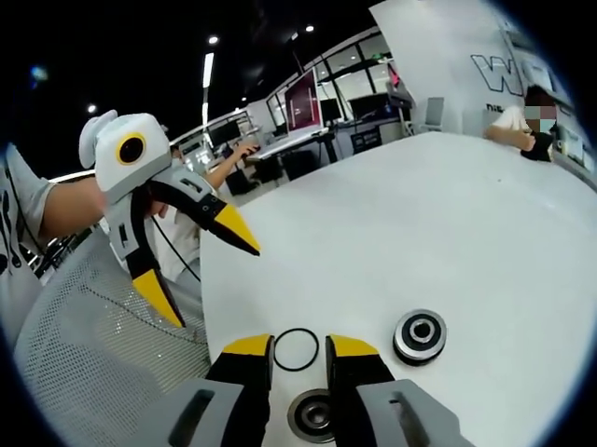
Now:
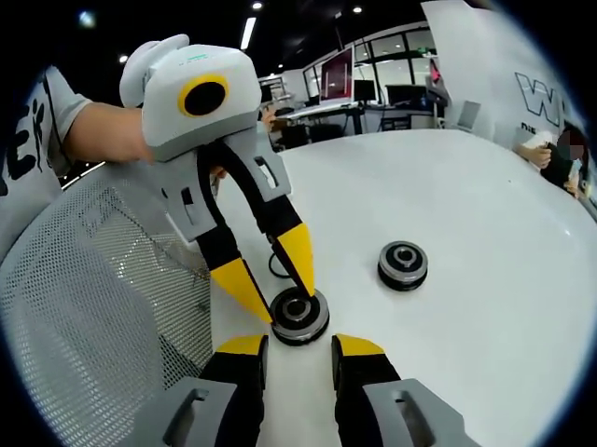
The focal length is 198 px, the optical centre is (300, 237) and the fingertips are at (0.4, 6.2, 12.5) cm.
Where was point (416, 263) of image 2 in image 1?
[434, 337]
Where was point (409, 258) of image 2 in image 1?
[427, 333]
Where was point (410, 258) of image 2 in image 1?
[428, 333]
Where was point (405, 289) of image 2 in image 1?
[423, 363]
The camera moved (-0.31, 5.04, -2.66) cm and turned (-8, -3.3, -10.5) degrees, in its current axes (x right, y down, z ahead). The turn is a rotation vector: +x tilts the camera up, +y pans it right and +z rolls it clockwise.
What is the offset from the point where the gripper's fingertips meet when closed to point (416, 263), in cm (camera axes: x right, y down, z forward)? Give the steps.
Same point in image 1: (434, 337)
Lens distortion: too large to triangulate
Estimated depth ≈ 13.2 cm
Right of the camera ≈ 8.9 cm
Down from the camera ≈ 1.9 cm
Offset = (right, down, depth) − fingertips = (8.9, 1.9, 13.2) − (0.4, 6.2, 12.5) = (8.5, -4.3, 0.7) cm
Between the fingers? no
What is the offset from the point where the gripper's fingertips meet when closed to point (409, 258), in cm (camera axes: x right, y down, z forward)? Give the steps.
Same point in image 1: (427, 333)
Lens distortion: too large to triangulate
Estimated depth ≈ 13.7 cm
Right of the camera ≈ 8.6 cm
Down from the camera ≈ 1.6 cm
Offset = (right, down, depth) − fingertips = (8.6, 1.6, 13.7) − (0.4, 6.2, 12.5) = (8.2, -4.6, 1.2) cm
Between the fingers? no
